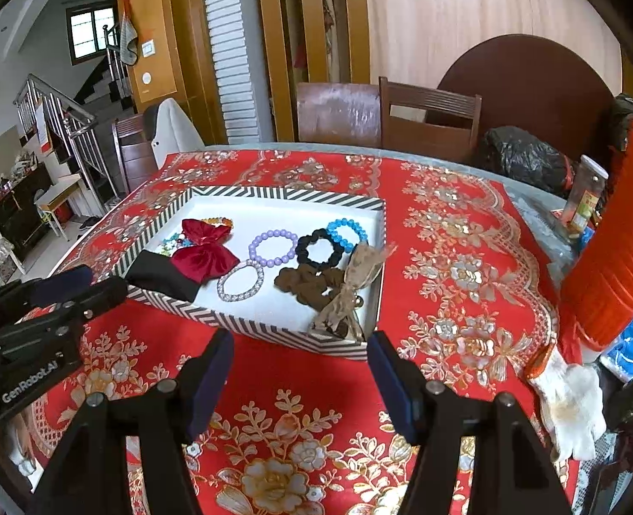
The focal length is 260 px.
The range from the camera to the red bow at pixel (203, 252) is 30cm.
The distance of the striped tray at pixel (284, 194) from the red bow at pixel (203, 252) is about 16cm.
In this image, the depth of the striped tray at pixel (284, 194) is roughly 39cm.
The photo places the spot at (420, 143) at a depth of 85cm.
Between the spot at (217, 65) and the spot at (267, 353), the lens is nearest to the spot at (267, 353).
The range from the camera to the spot at (351, 269) is 26cm.
As for the spot at (105, 91) and the spot at (254, 57), the farther away is the spot at (105, 91).
